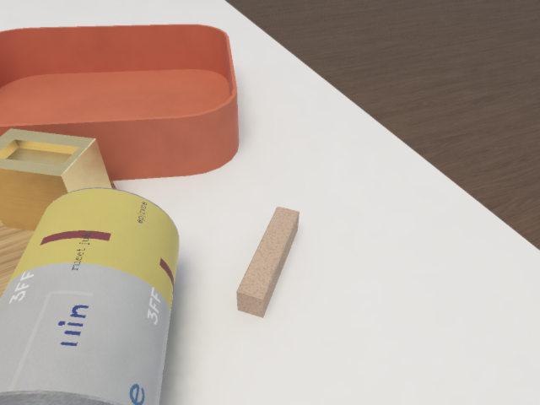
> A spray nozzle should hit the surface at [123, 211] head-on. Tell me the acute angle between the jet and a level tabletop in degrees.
63 degrees
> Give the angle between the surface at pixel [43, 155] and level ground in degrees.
1 degree
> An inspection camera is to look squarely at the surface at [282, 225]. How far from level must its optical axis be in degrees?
90 degrees
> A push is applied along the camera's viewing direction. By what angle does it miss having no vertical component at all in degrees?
42 degrees
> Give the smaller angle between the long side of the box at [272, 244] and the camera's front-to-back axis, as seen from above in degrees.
17 degrees
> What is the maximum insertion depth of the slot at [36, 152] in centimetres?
0.7cm
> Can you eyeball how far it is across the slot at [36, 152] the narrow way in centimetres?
2.1cm
